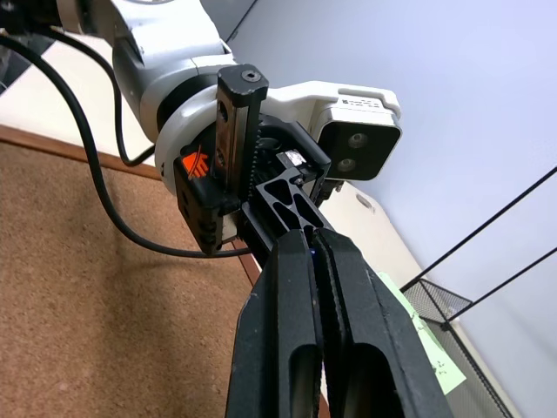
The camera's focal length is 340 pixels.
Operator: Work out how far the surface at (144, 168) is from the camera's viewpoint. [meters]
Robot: 0.321 meters.
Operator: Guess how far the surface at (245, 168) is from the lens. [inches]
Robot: 4.5 inches.
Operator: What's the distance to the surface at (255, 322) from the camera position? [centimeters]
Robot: 6.7 centimeters.
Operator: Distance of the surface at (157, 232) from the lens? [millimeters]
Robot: 278 millimeters.
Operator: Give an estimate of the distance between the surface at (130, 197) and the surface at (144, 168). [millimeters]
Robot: 46 millimeters.
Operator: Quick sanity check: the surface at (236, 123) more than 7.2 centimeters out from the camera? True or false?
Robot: True.
